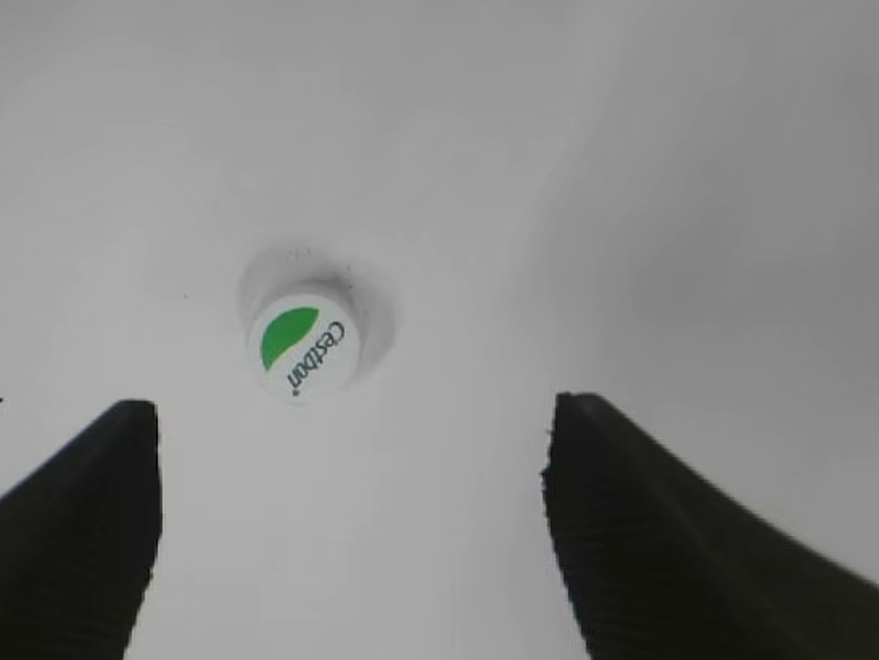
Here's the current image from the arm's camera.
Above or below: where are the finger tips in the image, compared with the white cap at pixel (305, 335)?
Below
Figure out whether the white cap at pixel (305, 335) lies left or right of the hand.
Left
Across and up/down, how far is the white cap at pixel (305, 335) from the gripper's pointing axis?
1.3 centimeters left, 2.2 centimeters down
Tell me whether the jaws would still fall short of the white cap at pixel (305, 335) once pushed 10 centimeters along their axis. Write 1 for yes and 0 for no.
0
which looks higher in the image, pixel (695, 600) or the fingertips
The fingertips
